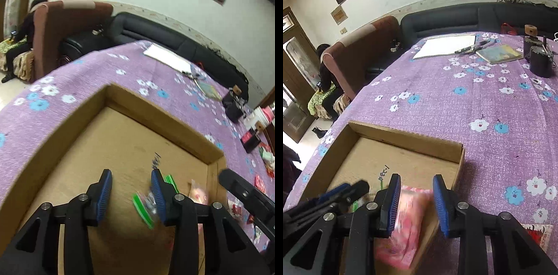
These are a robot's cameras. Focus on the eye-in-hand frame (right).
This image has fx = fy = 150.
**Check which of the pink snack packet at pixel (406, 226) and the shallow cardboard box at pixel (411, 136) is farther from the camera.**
The shallow cardboard box

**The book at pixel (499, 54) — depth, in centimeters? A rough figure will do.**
28 cm

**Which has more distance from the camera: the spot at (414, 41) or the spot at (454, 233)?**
The spot at (414, 41)

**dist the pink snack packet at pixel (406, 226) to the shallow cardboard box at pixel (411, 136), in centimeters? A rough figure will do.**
10 cm

